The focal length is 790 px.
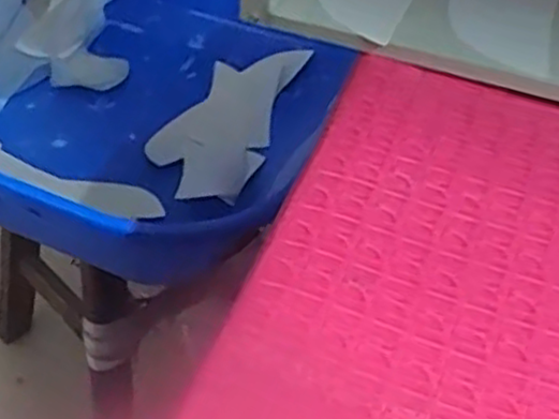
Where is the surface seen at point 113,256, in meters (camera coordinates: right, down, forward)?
(-0.147, 0.042, 0.686)

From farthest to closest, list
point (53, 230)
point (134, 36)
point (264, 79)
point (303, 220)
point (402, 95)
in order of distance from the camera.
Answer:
point (134, 36)
point (264, 79)
point (53, 230)
point (402, 95)
point (303, 220)

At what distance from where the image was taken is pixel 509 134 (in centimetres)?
43.9

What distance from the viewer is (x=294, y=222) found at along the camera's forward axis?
36.8 centimetres

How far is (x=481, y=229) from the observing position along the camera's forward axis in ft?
1.236

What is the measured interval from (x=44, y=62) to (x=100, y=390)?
428 mm

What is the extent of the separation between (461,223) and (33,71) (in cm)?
70.8

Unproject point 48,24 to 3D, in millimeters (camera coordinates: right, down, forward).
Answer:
(-293, -236, 978)

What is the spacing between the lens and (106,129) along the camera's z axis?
936 mm

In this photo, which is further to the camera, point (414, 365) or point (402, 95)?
point (402, 95)

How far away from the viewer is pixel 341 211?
14.78 inches

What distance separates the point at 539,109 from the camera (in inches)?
17.89

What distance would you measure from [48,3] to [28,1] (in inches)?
1.62

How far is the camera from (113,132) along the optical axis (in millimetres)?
933

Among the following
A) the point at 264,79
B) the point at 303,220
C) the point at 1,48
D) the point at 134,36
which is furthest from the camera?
the point at 134,36

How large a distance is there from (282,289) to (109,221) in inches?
9.92

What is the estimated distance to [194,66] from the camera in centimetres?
104.6

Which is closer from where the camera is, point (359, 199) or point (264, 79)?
point (359, 199)

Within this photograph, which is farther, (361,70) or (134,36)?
(134,36)

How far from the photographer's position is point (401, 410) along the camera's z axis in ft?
0.974

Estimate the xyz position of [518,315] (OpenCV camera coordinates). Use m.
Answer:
(0.098, 0.044, 0.342)

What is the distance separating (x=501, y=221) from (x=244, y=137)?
56.5cm

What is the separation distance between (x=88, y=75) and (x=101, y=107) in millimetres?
57
